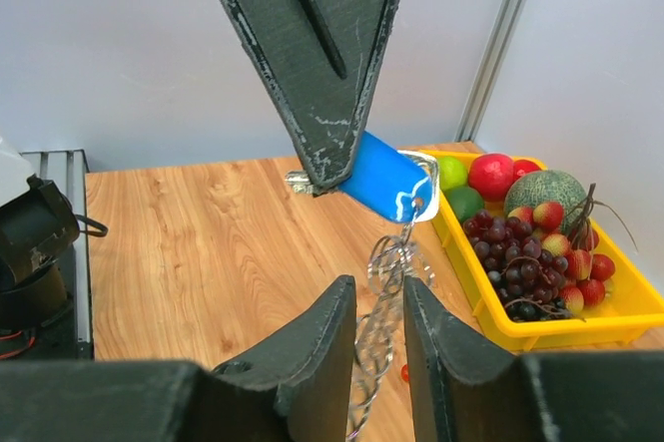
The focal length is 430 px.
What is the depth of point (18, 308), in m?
0.37
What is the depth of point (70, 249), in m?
0.49
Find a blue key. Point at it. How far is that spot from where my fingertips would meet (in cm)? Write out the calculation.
Where the fingertips would meet: at (366, 287), depth ≈ 14.9 cm
Blue key: at (389, 182), depth ≈ 14.6 cm
Forward = object depth - fingertip depth = 14.6 - 14.9 = -0.3 cm
Right of the fingertips ≈ 0.8 cm
Down from the fingertips ≈ -3.6 cm
Total distance = √(forward² + right² + down²) = √((-0.3)² + 0.8² + (-3.6)²) = 3.7 cm
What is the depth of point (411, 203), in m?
0.15
